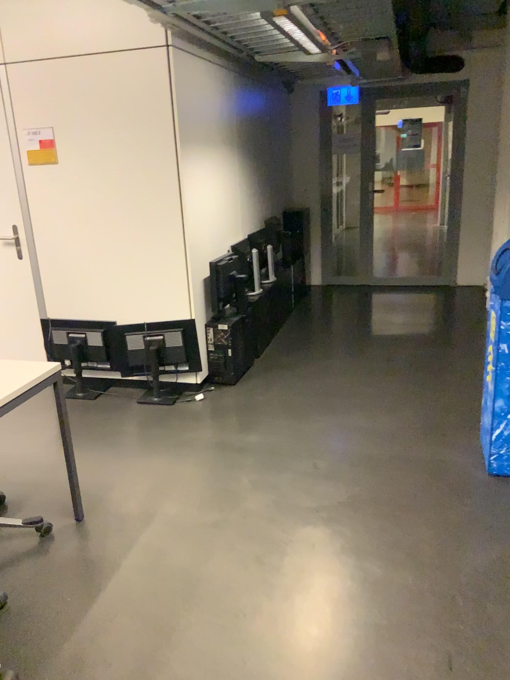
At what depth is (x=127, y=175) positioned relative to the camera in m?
3.43

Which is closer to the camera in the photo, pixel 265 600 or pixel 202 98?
pixel 265 600

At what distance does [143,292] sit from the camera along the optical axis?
12.0 feet

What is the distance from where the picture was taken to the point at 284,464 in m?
2.84

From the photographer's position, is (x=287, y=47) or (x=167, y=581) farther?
(x=287, y=47)

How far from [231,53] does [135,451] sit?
2.72 meters

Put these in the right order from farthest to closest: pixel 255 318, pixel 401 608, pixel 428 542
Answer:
pixel 255 318
pixel 428 542
pixel 401 608

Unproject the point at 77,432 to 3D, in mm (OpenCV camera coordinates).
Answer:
(-1019, 579, 3258)

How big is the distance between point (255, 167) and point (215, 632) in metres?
3.78

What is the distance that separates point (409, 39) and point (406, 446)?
2.73 metres

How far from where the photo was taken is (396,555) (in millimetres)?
2156

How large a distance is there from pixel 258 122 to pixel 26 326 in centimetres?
252

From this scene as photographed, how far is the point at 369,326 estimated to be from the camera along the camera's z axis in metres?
4.88

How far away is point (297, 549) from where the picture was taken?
221cm

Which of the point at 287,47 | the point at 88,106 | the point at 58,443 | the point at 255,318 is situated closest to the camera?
the point at 58,443

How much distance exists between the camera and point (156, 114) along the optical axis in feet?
10.7

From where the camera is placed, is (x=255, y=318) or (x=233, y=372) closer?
(x=233, y=372)

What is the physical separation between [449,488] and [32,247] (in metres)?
2.95

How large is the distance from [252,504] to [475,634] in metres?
1.03

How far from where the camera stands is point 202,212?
12.0 feet

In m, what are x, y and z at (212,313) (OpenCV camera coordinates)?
(-0.28, -0.13, 3.81)

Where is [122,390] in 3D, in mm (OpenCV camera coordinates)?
(-900, 396, 3863)

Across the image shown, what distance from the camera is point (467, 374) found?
12.6 ft
